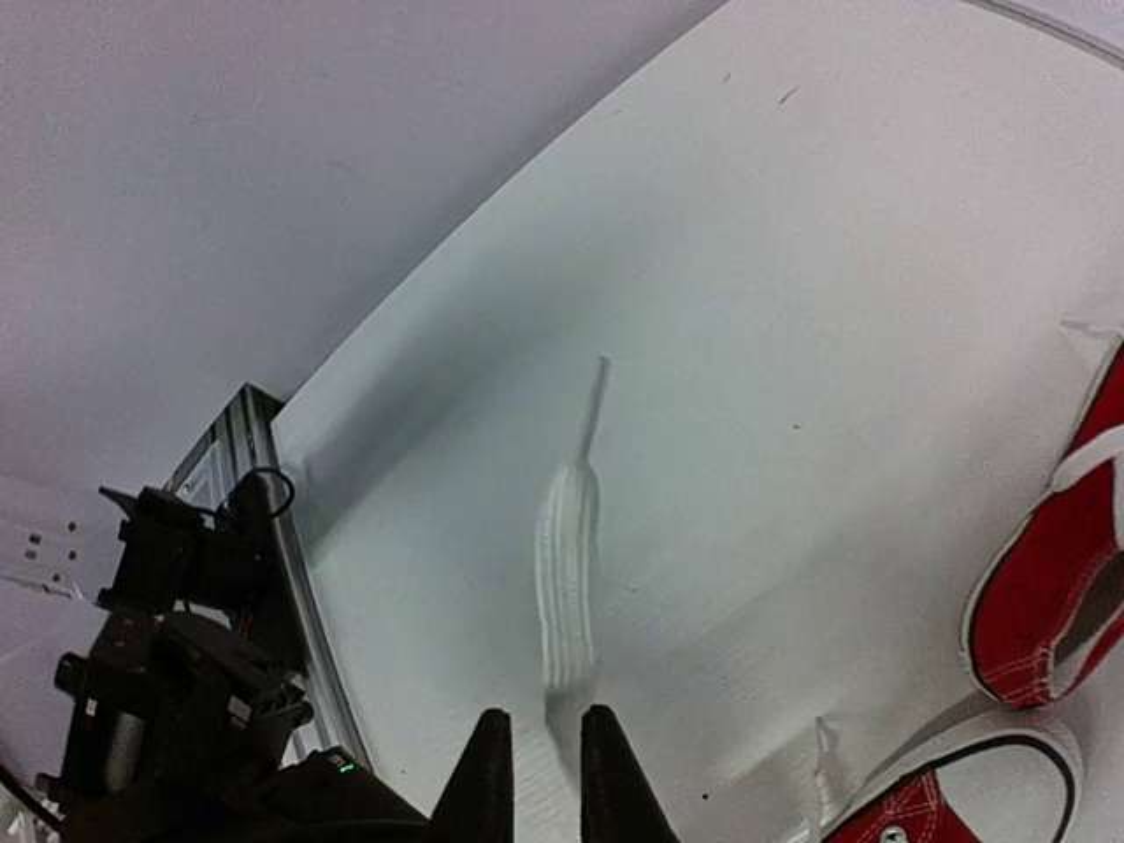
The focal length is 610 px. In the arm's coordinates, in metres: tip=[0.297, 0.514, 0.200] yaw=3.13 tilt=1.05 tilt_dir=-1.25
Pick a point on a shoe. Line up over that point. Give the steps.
Shoe: pixel (1044, 615)
Where the gripper would land: (765, 712)
Error right in the picture ≈ 0.118 m
Error up in the picture ≈ 0.014 m
Picture right, in the arm's axes = (cos(yaw), sin(yaw)) = (cos(3.13), sin(3.13)) = (-1.000, 0.012)
Picture up, in the arm's axes = (-sin(yaw), cos(yaw)) = (-0.012, -1.000)
Move = error right · picture right + error up · picture up = 0.118 · (-1.000, 0.012) + 0.014 · (-0.012, -1.000) = (-0.118, -0.013) m
Goal = tip + move = (0.297, 0.514) + (-0.118, -0.013) = (0.179, 0.501) m
Distance to move = √((-0.118)² + (-0.013)²) = 0.119 m
Lined up before moving (within 0.02 m)? 0.119 ≥ 0.02, so no
